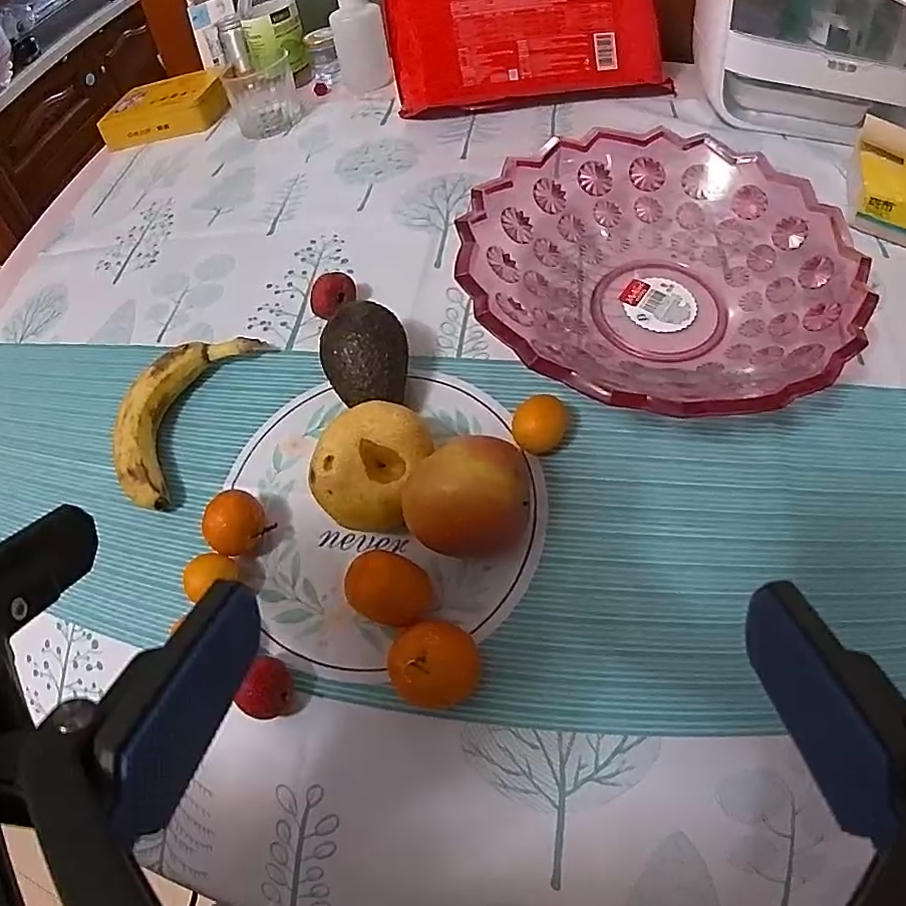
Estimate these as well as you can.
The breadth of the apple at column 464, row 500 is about 2.5 inches.
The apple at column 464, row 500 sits 11.3 inches from the camera.
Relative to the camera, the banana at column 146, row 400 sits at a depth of 14.8 inches.
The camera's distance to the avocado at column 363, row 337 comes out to 14.3 inches.
